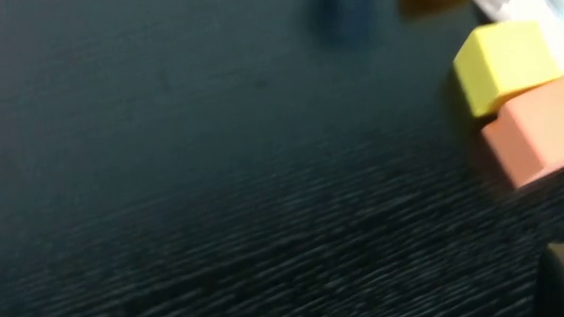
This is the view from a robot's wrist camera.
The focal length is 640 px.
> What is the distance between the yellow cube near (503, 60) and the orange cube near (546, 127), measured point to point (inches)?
1.5in
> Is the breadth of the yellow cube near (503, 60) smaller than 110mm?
yes
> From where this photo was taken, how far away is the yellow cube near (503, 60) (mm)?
307mm
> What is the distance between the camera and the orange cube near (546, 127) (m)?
0.297m
